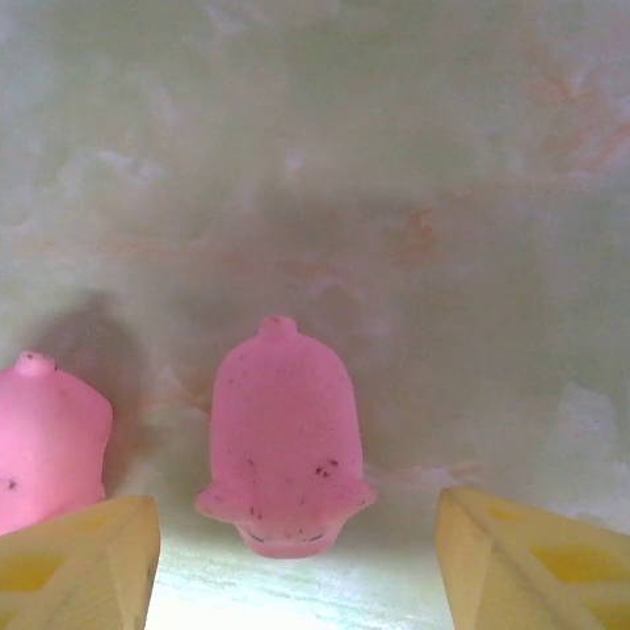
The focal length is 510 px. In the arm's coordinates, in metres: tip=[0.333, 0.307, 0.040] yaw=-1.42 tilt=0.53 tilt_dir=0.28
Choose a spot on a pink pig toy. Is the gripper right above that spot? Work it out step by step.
Pink pig toy: at (286, 456)
Going straight down, the gripper lands at: (298, 514)
Error right in the image ≈ -0.002 m
Error up in the image ≈ 0.010 m
Image right, in the arm's axes = (cos(yaw), sin(yaw)) = (cos(-1.42), sin(-1.42)) = (0.150, -0.989)
Image up, in the arm's axes = (-sin(yaw), cos(yaw)) = (0.989, 0.150)
Move = error right × image right + error up × image up = -0.002 × (0.150, -0.989) + 0.010 × (0.989, 0.150) = (0.010, 0.003) m
New position = tip + move = (0.333, 0.307) + (0.010, 0.003) = (0.343, 0.310) m
Length of the move = √(0.010² + 0.003²) = 0.010 m
Lined up (within 0.02 m)? 0.010 < 0.02, so yes
